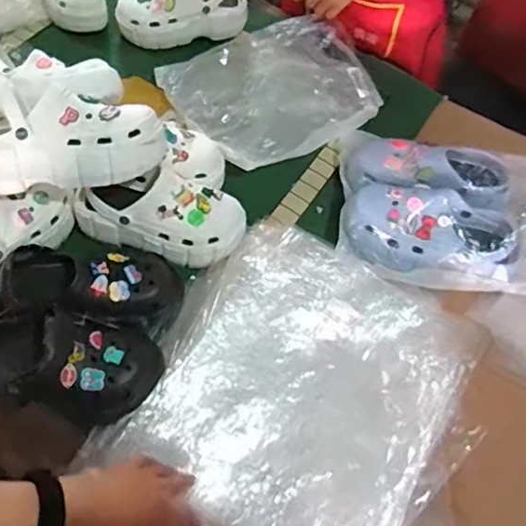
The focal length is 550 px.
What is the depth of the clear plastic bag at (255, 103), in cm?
96.9
